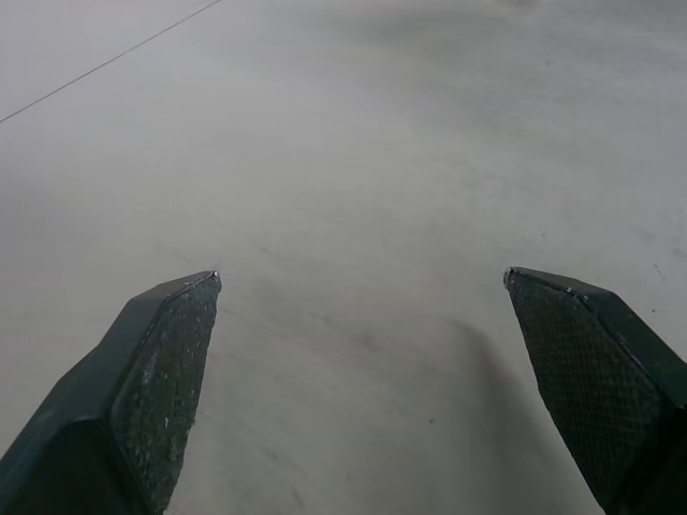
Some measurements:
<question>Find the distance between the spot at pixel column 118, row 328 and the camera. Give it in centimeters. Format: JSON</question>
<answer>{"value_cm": 6.7}</answer>
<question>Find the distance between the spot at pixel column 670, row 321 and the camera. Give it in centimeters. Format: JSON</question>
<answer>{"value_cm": 10.9}</answer>
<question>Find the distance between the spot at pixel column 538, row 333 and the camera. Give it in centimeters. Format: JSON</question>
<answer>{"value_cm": 9.1}</answer>
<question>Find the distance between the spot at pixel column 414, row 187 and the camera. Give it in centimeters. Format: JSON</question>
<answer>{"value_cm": 14.9}</answer>
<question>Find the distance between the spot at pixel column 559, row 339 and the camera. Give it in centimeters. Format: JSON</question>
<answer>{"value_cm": 8.0}</answer>
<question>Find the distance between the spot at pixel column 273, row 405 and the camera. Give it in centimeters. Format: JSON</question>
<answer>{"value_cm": 10.4}</answer>
